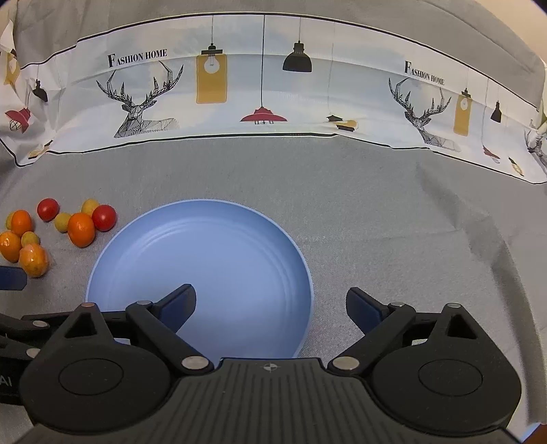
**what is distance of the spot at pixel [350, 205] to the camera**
30.0 cm

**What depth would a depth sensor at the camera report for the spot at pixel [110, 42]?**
32.2 cm

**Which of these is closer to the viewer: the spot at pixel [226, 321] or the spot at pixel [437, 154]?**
the spot at pixel [226, 321]

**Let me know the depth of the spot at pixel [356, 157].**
36.5 cm

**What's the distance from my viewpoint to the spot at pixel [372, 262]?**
25.0 cm

